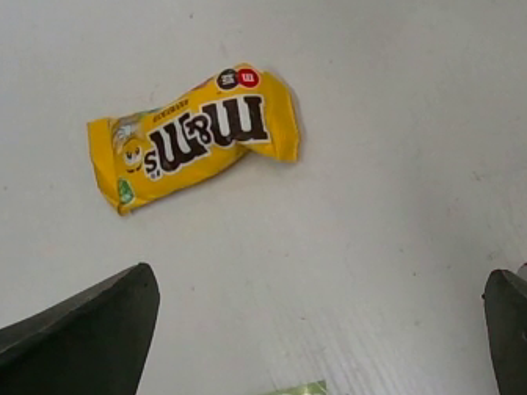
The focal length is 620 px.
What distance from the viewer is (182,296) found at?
35.0 centimetres

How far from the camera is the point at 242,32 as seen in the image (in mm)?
375

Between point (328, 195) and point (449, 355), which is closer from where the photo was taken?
point (449, 355)

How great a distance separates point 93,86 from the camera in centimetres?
41.4

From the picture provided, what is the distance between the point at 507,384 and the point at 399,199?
0.621 feet

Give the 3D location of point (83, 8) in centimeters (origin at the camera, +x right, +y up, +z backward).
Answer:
(-11.9, 12.7, -43.5)

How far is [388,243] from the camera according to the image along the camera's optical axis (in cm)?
30.6

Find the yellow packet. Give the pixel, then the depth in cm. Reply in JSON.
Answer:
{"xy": [191, 137], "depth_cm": 33.8}

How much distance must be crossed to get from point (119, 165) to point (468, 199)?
0.650ft

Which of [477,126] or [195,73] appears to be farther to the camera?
[195,73]

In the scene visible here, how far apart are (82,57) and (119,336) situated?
33.0 cm

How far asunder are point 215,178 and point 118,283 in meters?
0.227

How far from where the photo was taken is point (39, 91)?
43.3cm

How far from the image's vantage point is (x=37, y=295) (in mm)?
394

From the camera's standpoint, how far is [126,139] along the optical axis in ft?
1.205

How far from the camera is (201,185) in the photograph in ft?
1.187

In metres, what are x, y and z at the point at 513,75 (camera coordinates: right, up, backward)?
(0.126, 0.062, -0.299)

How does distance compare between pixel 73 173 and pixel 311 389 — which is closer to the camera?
pixel 311 389
